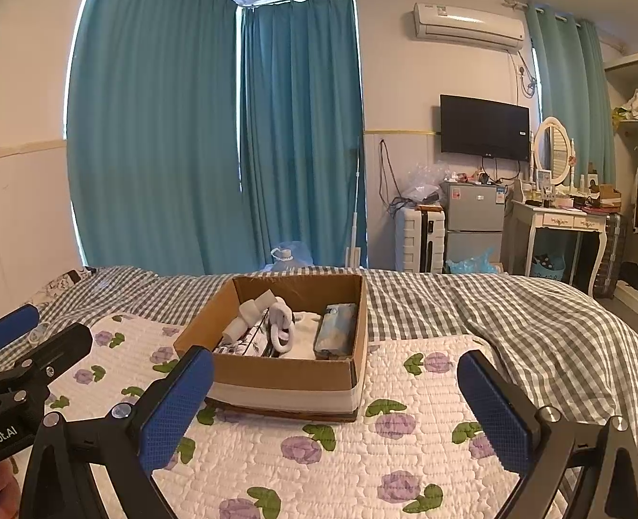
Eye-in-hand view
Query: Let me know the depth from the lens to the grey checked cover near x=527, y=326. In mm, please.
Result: Approximately 398 millimetres.
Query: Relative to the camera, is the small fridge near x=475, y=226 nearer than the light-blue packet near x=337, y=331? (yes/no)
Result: no
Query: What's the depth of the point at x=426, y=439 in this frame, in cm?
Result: Its depth is about 28.0 centimetres.
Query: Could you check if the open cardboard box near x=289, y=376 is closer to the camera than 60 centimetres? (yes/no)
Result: yes
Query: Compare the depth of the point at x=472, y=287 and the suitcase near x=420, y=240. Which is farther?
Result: The suitcase near x=420, y=240, it's more distant.
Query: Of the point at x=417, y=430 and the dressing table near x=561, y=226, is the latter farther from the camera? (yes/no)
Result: yes
